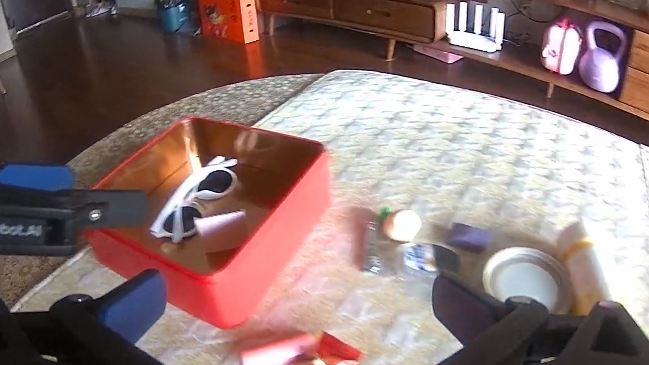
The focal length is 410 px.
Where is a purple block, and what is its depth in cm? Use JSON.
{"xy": [470, 236], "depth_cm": 33.7}
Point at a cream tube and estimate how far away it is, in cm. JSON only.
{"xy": [583, 266], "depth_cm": 26.3}
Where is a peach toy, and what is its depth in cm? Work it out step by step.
Position in the image: (401, 224)
Opposite edges: (378, 225), (421, 227)
Span in pixels = √((421 - 378)² + (227 - 225)²) = 43 px
True span ≈ 3.8 cm
Distance from the camera = focal length × true span / span in pixels = 410 × 3.8 / 43 = 36.2 cm
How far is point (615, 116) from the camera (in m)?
1.316
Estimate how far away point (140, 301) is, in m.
0.105
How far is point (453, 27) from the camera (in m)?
1.700
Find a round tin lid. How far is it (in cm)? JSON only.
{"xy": [525, 279], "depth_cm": 28.4}
